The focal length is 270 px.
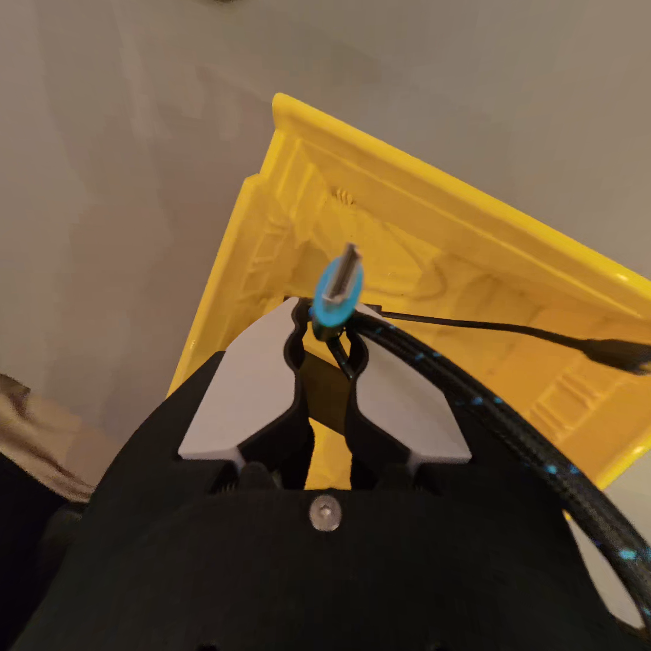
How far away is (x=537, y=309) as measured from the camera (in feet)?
0.676

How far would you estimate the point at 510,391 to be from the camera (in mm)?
200

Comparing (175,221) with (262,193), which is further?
(175,221)

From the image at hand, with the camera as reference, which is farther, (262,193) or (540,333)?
(540,333)

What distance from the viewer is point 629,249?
0.616 feet

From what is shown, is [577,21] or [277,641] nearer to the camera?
[277,641]

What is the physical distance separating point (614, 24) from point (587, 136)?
0.057 m

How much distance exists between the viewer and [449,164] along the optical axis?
0.630 feet

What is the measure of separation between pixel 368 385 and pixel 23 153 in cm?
36.1

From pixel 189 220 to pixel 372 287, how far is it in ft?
0.545

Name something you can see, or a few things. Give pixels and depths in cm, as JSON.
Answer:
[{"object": "yellow bin", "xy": [440, 218], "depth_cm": 14.1}, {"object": "light blue collar", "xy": [340, 281], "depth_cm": 7.8}, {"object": "small black switch", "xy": [326, 391], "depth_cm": 20.9}, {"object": "small plug", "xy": [613, 355], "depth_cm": 13.2}]

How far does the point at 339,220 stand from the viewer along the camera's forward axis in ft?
0.697

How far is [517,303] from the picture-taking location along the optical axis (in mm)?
207

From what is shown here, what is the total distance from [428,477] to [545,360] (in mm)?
176

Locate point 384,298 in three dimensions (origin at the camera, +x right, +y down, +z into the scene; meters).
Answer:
(0.048, -0.022, 0.223)

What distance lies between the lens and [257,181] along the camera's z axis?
4.80 inches

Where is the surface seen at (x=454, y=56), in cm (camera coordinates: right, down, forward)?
(8.3, -17.3, 17.6)

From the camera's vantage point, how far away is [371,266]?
0.715ft
